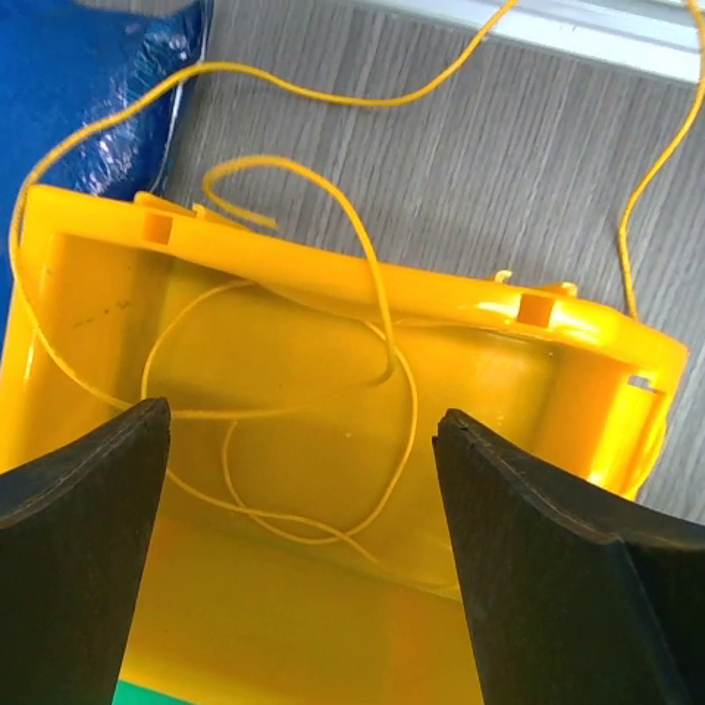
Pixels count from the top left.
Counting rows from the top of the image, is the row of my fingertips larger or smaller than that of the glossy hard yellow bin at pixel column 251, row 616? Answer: The row number is smaller for the fingertips.
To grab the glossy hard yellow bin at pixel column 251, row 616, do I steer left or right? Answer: Hmm, left.
